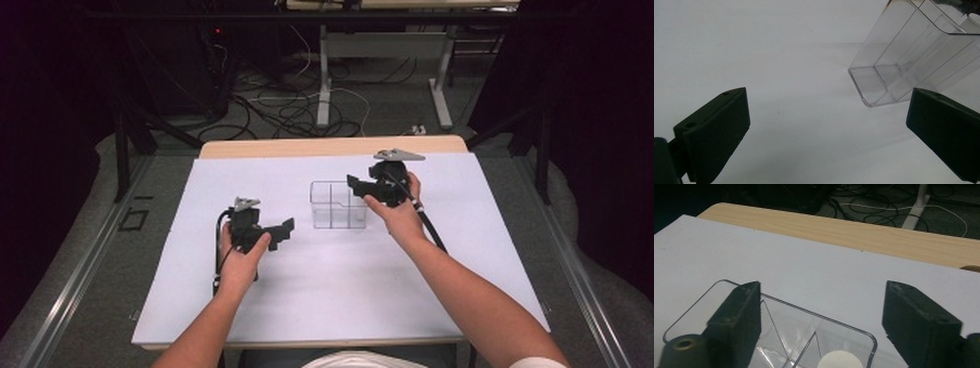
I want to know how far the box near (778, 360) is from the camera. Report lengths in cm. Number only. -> 23
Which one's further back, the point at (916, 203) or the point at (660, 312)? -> point at (916, 203)
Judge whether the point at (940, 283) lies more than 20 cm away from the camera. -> Yes.
